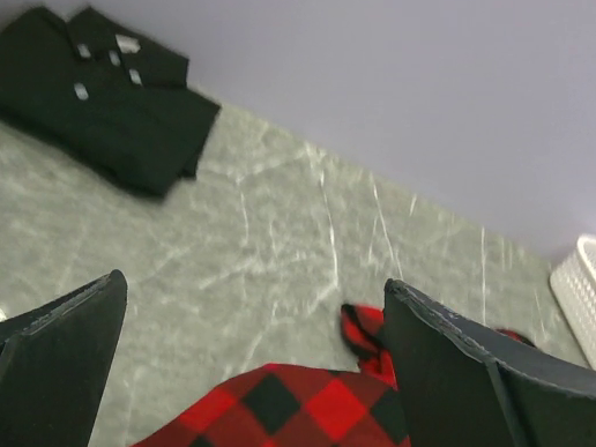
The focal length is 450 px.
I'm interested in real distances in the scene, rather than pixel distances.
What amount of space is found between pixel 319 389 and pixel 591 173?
0.614 meters

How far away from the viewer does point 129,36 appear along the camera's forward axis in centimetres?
59.0

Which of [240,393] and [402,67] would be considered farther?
[402,67]

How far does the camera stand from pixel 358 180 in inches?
28.36

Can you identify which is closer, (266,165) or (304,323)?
(304,323)

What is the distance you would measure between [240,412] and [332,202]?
1.184 ft

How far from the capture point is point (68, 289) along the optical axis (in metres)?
0.381

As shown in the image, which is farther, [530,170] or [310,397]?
[530,170]

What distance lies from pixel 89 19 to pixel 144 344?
17.17 inches

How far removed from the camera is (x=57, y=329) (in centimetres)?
9.8

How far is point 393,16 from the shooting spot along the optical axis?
0.589m

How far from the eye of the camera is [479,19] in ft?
1.925

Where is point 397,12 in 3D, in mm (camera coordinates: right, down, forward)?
(126, -268, 585)

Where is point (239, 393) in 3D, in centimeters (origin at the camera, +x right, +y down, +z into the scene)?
(-4.8, 14.0, 36.6)

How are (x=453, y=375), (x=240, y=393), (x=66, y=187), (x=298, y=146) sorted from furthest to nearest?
(x=298, y=146) > (x=66, y=187) > (x=240, y=393) > (x=453, y=375)

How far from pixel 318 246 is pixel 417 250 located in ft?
0.605

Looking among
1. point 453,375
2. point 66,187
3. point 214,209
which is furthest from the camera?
point 214,209

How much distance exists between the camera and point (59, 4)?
1.945ft

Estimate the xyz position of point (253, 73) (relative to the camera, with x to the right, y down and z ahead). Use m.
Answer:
(-0.064, -0.215, 0.648)

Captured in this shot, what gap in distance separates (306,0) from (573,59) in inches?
14.21

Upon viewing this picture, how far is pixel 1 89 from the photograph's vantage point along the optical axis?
439 mm

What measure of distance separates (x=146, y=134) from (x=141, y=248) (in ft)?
0.447

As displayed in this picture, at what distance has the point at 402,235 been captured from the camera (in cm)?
68.7
